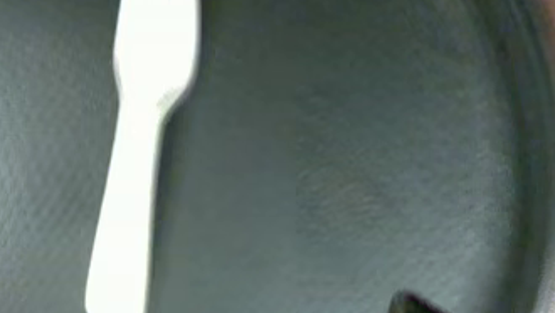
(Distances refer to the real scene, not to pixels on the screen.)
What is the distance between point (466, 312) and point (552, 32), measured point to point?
10.2 cm
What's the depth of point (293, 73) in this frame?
19.7 cm
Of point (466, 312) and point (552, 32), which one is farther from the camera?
point (466, 312)
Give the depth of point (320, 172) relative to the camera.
20.7 cm
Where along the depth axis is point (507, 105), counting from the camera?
19.4 cm
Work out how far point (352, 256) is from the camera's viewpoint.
21.6 cm
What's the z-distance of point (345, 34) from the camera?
19.2 cm
